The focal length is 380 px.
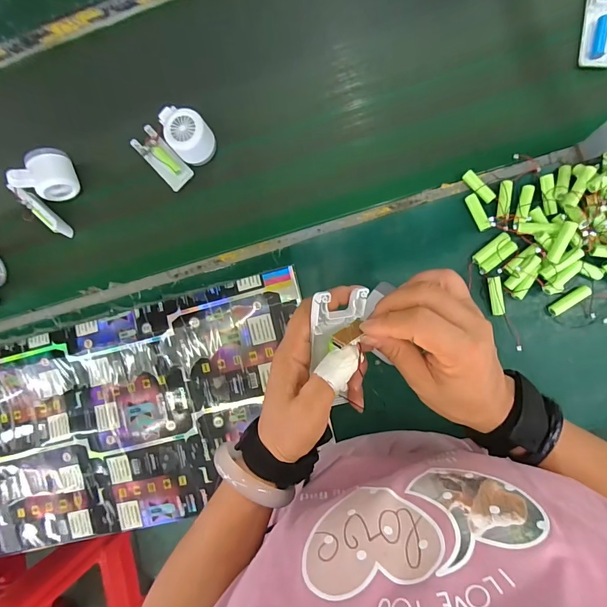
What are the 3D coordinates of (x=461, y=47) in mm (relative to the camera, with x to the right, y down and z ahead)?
(214, -343, 537)

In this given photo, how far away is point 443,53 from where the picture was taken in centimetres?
54.4

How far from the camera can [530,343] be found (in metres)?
0.48

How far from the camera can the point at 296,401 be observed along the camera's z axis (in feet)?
0.82

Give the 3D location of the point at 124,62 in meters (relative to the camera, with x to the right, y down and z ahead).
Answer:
(-0.295, -0.393, 0.656)

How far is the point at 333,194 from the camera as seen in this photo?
0.62 meters

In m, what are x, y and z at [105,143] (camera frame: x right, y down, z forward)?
(-0.299, -0.238, 0.595)

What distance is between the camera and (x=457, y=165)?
57.1 cm

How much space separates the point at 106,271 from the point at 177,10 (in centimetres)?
41.5

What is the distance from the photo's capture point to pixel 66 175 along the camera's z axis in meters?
0.58

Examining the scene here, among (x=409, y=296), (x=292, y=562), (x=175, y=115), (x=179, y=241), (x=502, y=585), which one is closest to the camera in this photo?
(x=502, y=585)

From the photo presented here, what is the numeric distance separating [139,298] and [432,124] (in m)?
0.50

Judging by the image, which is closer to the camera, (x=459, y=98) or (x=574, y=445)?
(x=574, y=445)

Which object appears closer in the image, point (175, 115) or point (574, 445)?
point (574, 445)

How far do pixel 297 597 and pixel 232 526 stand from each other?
105 millimetres

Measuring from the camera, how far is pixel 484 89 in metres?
0.53

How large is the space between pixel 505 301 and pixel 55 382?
0.66 meters

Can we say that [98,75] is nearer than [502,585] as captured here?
No

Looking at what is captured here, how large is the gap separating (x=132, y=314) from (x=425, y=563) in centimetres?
50.7

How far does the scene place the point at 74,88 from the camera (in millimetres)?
681

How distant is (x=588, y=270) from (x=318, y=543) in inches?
18.38

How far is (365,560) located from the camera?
19.6cm

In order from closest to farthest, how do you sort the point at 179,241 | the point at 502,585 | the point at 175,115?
the point at 502,585 → the point at 175,115 → the point at 179,241
